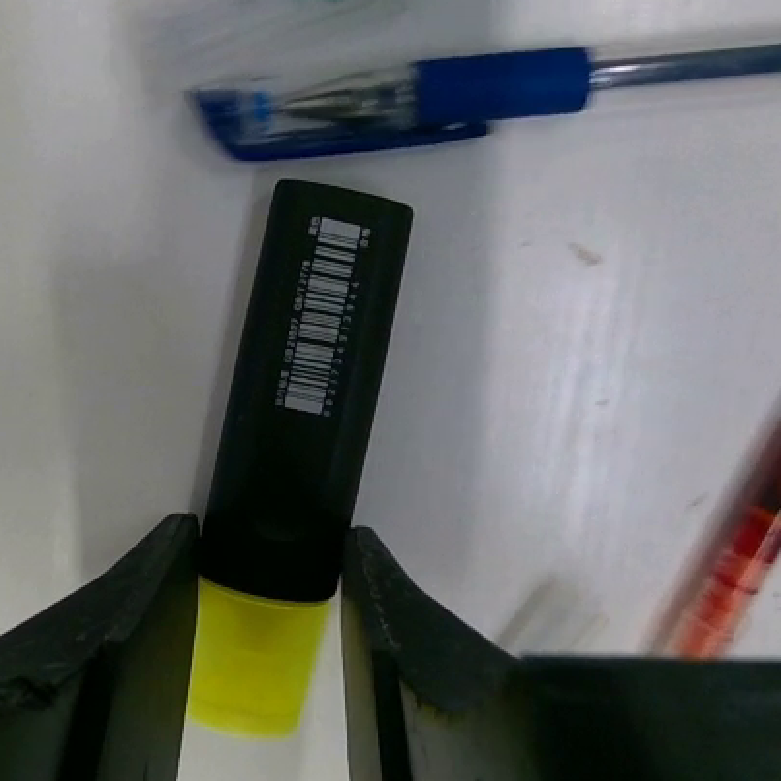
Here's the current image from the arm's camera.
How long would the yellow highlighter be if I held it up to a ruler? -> I'd say 10.4 cm.
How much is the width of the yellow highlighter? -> Maybe 2.5 cm.
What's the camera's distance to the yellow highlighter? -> It's about 13.0 cm away.
